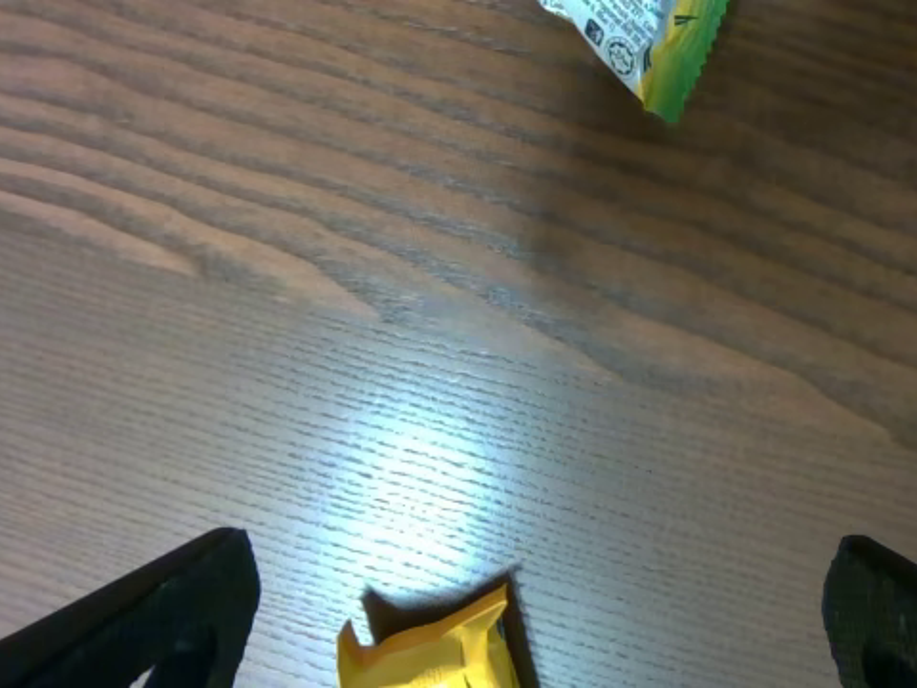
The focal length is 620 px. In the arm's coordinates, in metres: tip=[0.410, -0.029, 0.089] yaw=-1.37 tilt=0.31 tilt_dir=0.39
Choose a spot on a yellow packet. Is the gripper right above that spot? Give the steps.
Yellow packet: pixel (447, 652)
Where the gripper would land: (552, 404)
Offset right in the picture ≈ -0.030 m
Offset up in the picture ≈ -0.073 m
Picture right, in the arm's axes = (cos(yaw), sin(yaw)) = (cos(-1.37), sin(-1.37)) = (0.199, -0.980)
Picture up, in the arm's axes = (-sin(yaw), cos(yaw)) = (0.980, 0.199)
Move = offset right · picture right + offset up · picture up = -0.030 · (0.199, -0.980) + (-0.073) · (0.980, 0.199) = (-0.078, 0.015) m
Target = tip + move = (0.410, -0.029) + (-0.078, 0.015) = (0.332, -0.014) m
Length of the move = √((-0.078)² + 0.015²) = 0.079 m
Lined up (within 0.02 m)? 0.079 ≥ 0.02, so no
